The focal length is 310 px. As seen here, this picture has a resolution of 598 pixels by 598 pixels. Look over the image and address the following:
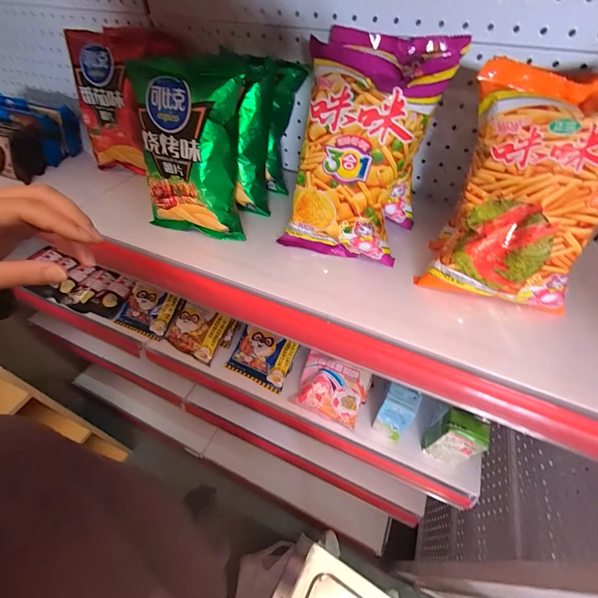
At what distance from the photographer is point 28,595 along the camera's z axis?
0.328 metres

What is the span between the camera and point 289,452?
32.95 inches

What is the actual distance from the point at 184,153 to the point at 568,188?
353 mm

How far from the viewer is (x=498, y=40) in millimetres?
329

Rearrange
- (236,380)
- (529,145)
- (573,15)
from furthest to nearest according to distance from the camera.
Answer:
(236,380) > (573,15) > (529,145)

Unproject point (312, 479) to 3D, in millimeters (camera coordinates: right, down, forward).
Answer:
(52, 678, 1151)

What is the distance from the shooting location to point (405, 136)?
30.0 cm

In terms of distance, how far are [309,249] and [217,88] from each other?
0.194 metres

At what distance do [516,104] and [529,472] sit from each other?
2.014 feet

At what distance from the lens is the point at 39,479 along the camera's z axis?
0.367 m

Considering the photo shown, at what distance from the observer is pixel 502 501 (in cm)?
61.8

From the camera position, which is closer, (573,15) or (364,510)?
(573,15)

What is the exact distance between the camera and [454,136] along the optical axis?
40.8 centimetres

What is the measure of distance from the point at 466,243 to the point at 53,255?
0.970m

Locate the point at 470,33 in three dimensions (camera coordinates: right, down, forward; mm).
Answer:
(187, -291, 335)

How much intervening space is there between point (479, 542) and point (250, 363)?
2.026ft

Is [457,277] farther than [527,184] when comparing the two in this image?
Yes

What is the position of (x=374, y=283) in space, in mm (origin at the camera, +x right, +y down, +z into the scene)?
(88, -18, 354)

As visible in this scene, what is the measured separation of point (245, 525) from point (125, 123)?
1345 mm

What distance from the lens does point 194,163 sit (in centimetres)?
32.8

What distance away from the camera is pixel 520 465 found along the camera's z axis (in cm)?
58.4

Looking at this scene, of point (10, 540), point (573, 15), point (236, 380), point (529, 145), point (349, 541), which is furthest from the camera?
point (349, 541)
